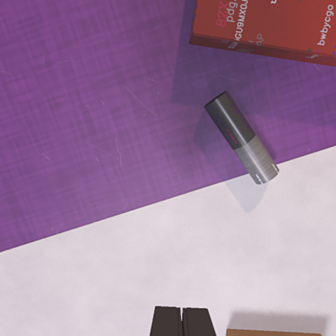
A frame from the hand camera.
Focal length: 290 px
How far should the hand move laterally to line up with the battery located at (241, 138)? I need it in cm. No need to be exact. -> Centering the tool tip on the battery located at (241, 138) calls for a sideways translation of 4 cm to the right.
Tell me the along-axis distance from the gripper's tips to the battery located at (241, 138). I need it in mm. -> Projected onto the approach axis, the distance from the fingertips to the battery located at (241, 138) comes to 76 mm.
